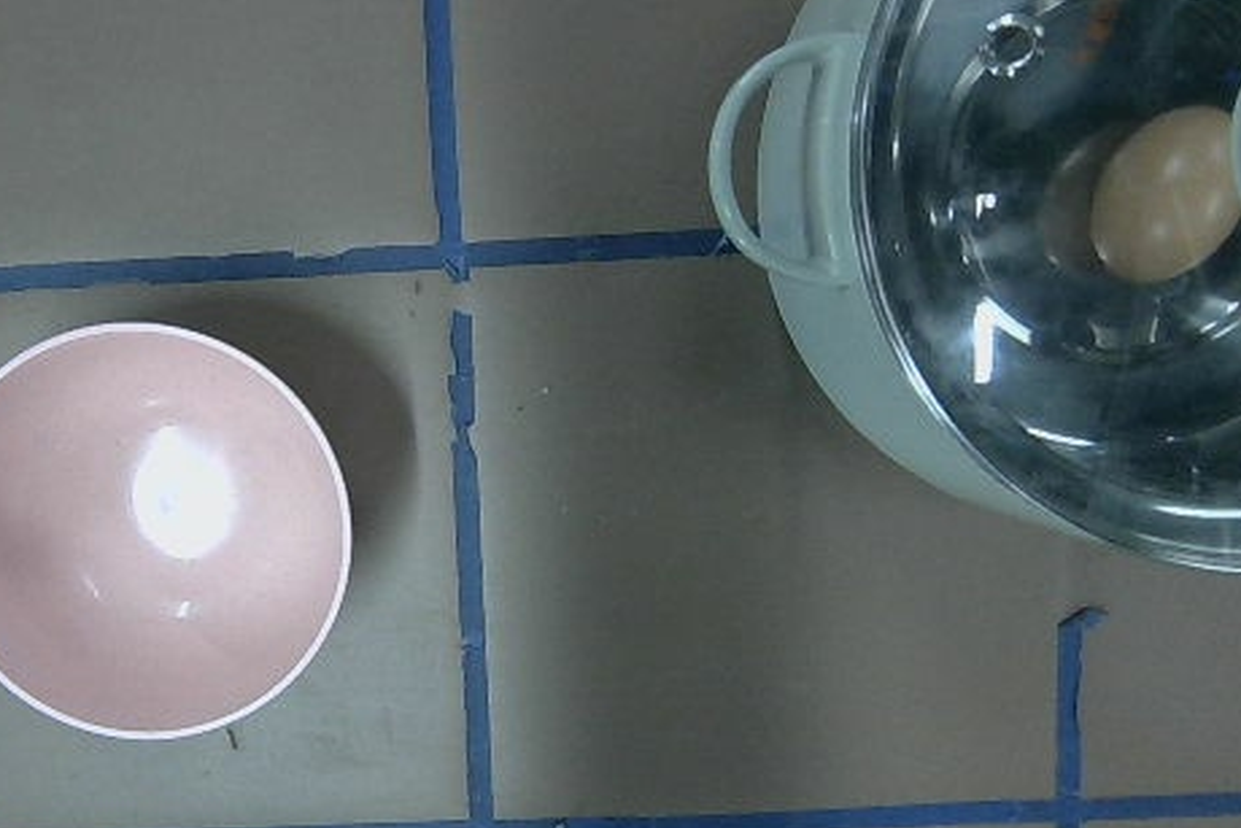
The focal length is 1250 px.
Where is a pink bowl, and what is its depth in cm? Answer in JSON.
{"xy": [144, 505], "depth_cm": 50.2}
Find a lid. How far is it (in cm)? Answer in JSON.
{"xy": [1077, 195], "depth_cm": 43.0}
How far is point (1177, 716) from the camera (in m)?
0.504
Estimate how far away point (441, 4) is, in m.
0.477
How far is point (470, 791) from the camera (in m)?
0.521
